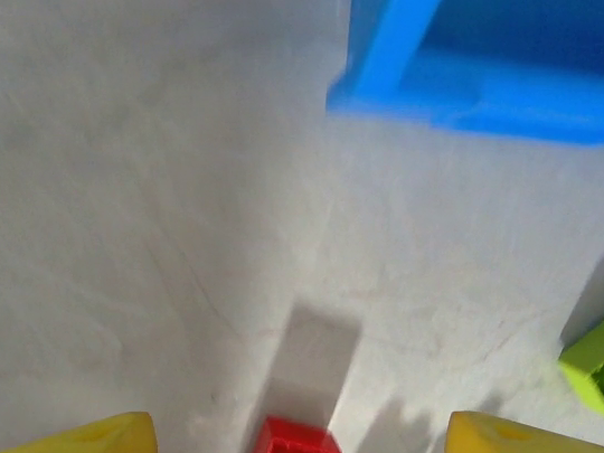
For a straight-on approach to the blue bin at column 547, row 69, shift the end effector 0.079 metres right and 0.069 metres up.
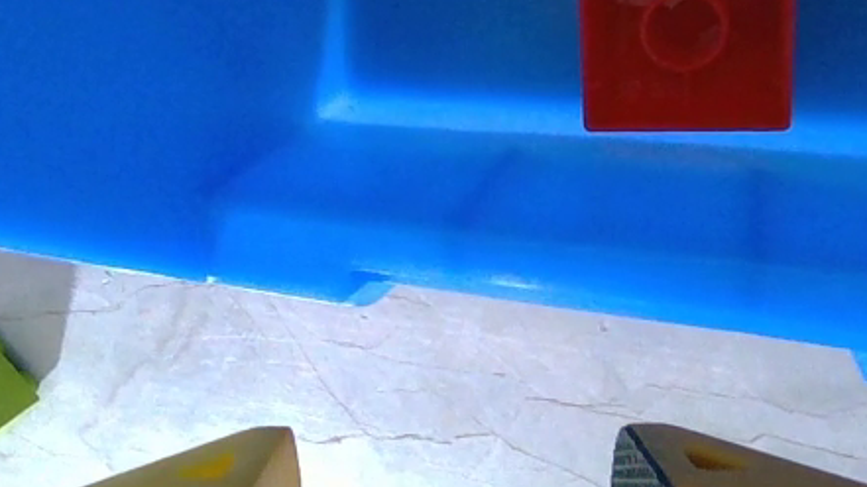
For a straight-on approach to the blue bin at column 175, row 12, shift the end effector 0.042 metres left and 0.044 metres up.
